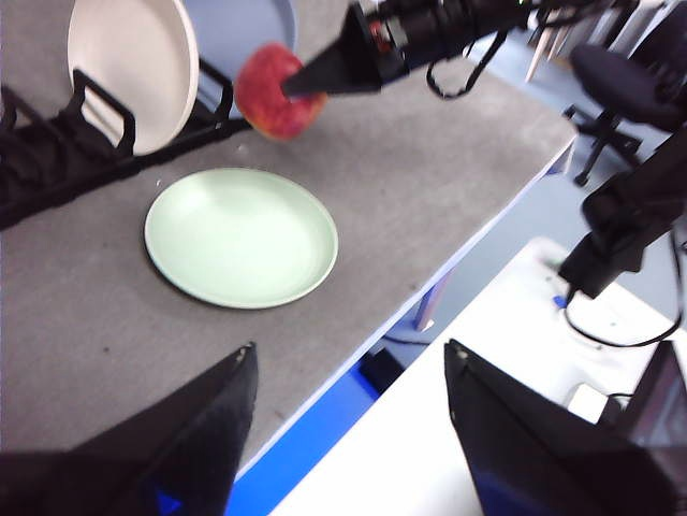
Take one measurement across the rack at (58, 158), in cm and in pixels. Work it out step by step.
Physical span ≈ 12.6 cm
Edges: (81, 70), (125, 178)
Apparent span = √((125 - 81)² + (178 - 70)²) = 117 px
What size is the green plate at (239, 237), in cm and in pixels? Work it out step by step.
Physical span ≈ 20.0 cm
Edges: (145, 238), (337, 238)
Apparent span = 337 - 145 = 192 px
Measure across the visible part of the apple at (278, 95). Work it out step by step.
Physical span ≈ 8.1 cm
Edges: (246, 63), (308, 125)
Apparent span = √((308 - 246)² + (125 - 63)²) = 88 px
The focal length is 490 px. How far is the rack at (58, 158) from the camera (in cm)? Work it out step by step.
Depth = focal length · physical span / apparent span = 490 · 12.6 / 117 = 52.8 cm
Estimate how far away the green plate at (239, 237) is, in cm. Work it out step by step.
Depth = focal length · physical span / apparent span = 490 · 20.0 / 192 = 51.0 cm
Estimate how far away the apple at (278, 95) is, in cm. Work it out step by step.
Depth = focal length · physical span / apparent span = 490 · 8.1 / 88 = 45.1 cm
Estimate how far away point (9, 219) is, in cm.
47.3
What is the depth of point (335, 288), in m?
0.534
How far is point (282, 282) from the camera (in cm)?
51.3
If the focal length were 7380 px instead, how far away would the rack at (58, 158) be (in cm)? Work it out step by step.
Depth = focal length · physical span / apparent span = 7380 · 12.6 / 117 = 794.8 cm
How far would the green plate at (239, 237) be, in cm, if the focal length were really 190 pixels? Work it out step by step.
Depth = focal length · physical span / apparent span = 190 · 20.0 / 192 = 19.8 cm
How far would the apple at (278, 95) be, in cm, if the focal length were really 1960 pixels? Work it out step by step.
Depth = focal length · physical span / apparent span = 1960 · 8.1 / 88 = 180.4 cm
